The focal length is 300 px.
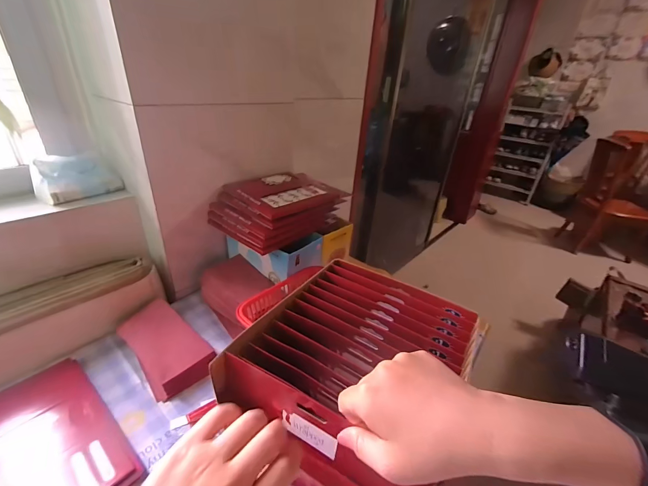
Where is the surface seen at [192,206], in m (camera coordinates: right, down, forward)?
(-0.284, -0.078, 0.643)

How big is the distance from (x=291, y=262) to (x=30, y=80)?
598 mm

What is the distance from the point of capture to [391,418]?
0.190 meters

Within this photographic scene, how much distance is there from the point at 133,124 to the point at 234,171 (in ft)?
0.700

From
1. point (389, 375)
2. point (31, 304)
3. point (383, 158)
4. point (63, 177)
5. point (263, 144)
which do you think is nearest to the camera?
point (389, 375)

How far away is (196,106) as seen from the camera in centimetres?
58.0

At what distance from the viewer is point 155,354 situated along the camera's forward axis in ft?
1.667

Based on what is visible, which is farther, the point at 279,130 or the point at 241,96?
the point at 279,130

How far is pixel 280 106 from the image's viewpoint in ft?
2.336

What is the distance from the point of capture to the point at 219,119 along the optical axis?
62.4 cm

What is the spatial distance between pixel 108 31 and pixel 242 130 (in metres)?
0.264

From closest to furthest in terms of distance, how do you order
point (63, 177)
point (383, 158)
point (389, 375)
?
point (389, 375)
point (63, 177)
point (383, 158)

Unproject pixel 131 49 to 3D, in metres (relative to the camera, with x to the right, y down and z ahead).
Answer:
(-0.302, -0.304, 0.469)

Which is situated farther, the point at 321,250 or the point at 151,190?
the point at 321,250

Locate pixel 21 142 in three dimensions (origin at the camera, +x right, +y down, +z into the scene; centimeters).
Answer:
(-78.8, -26.1, 77.9)

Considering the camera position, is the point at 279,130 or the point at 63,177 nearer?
the point at 63,177

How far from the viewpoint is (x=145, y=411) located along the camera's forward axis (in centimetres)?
46.7

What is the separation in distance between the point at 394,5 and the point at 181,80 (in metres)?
1.089

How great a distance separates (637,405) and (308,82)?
1.140 metres

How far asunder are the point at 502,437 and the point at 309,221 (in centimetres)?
52.3

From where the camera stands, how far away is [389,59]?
132.6 cm

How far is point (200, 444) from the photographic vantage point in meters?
0.209

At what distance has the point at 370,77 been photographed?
1.086m
